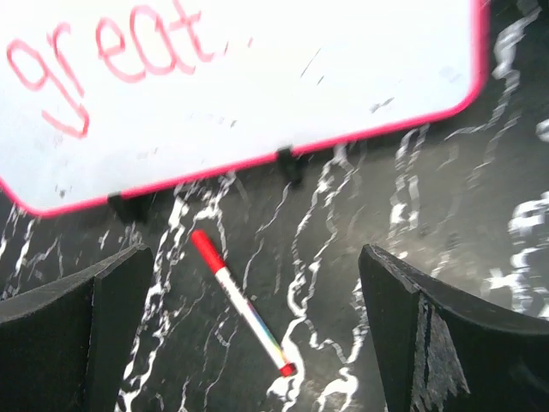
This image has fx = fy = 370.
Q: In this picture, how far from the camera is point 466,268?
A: Looks like 27.4 cm.
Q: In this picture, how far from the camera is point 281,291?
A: Looks like 30.7 cm.
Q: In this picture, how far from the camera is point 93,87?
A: Looks like 28.4 cm.
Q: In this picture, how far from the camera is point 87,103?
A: Looks like 29.2 cm.
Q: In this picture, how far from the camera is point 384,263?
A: Looks like 12.0 cm.
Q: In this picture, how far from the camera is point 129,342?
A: Looks like 12.4 cm.
